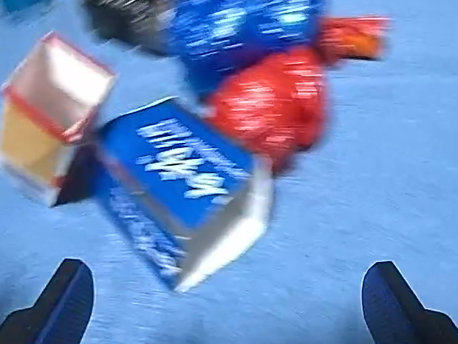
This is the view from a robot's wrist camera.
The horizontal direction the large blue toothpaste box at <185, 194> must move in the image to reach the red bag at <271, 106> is right.
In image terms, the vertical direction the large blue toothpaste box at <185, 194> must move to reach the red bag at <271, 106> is up.
